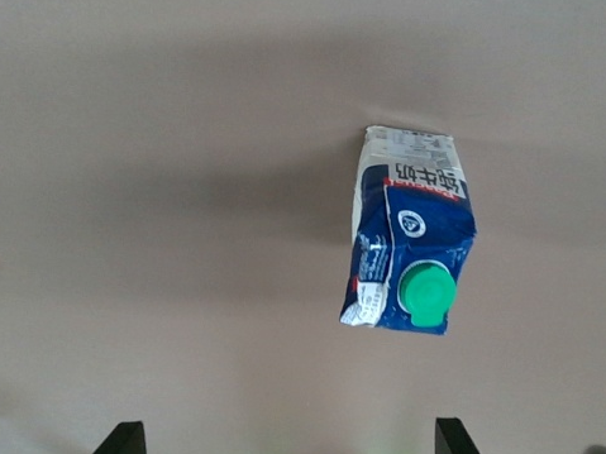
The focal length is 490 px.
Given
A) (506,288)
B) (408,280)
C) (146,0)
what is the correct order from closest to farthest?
(408,280), (146,0), (506,288)

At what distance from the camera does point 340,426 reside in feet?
1.981

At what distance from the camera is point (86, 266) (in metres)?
0.553

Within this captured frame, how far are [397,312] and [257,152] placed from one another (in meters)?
0.239

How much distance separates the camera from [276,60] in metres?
0.426

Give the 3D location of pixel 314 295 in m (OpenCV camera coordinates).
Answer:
(0.013, 0.073, 0.523)

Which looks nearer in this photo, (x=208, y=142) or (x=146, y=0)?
(x=146, y=0)

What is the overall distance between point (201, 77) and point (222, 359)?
32.3 centimetres

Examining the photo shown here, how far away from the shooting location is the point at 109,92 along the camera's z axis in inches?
18.17

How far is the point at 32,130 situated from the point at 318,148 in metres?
0.281

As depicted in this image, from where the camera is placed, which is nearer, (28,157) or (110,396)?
(28,157)

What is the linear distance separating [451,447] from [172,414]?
585 millimetres

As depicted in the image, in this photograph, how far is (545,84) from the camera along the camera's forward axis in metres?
0.399

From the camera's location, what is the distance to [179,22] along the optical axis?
0.425 metres

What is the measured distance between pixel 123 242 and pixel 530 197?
41.3 cm

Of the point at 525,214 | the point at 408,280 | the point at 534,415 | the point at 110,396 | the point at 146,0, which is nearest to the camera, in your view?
the point at 408,280

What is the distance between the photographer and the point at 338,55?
41.6 centimetres

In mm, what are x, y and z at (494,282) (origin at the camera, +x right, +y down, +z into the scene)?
(193, 56, 485)

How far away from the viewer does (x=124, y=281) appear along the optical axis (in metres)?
0.554

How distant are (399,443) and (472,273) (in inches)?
10.28

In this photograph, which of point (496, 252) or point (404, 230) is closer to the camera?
point (404, 230)

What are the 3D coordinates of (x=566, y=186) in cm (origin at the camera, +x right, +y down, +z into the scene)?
(23.7, -3.7, 43.2)

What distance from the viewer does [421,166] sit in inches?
13.56
